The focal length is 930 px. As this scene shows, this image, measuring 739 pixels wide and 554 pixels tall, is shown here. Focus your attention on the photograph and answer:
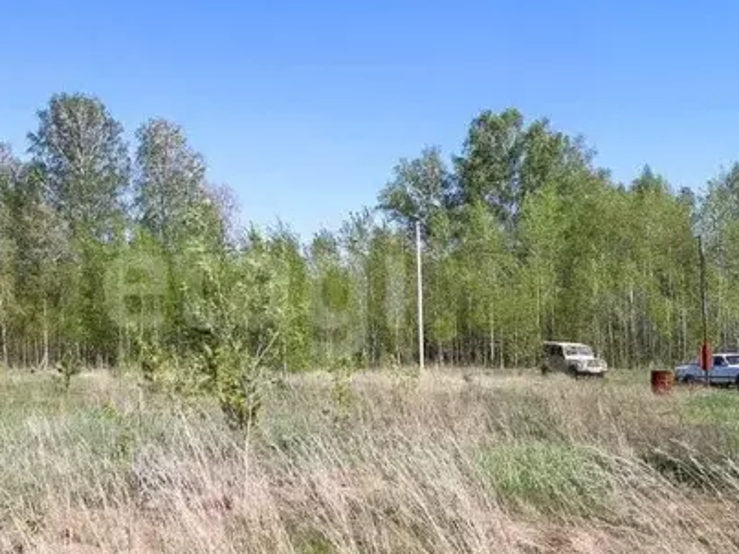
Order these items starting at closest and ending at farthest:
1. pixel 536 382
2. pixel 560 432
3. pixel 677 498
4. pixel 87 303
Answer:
pixel 677 498
pixel 560 432
pixel 536 382
pixel 87 303

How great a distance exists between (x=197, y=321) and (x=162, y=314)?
20.3m

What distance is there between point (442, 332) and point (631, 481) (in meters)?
32.6

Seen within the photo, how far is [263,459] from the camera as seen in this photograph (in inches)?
347

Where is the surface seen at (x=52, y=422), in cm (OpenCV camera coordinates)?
(-440, 202, 1236)

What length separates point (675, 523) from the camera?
6.18 meters

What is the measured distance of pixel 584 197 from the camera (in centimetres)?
4522

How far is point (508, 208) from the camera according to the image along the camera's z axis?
184 ft

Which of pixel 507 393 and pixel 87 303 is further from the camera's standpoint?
pixel 87 303

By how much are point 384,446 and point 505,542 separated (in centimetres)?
272

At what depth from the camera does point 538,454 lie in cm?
1071

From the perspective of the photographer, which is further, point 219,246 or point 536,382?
point 536,382

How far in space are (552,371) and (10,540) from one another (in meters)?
31.7

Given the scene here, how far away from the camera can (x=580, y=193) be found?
47012 mm

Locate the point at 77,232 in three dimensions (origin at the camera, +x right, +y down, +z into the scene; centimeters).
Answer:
(-1330, -202, 4090)

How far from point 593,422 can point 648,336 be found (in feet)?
90.9

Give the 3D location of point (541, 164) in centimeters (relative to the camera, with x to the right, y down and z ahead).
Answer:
(975, -649, 5564)

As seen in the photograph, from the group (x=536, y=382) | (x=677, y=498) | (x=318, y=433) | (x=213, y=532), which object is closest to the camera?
(x=213, y=532)

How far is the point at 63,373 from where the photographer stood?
20794 mm

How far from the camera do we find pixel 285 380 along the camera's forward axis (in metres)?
16.1

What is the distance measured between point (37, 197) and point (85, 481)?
3959cm

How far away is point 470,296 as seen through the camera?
39.4 metres

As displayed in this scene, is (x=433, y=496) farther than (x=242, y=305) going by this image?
No
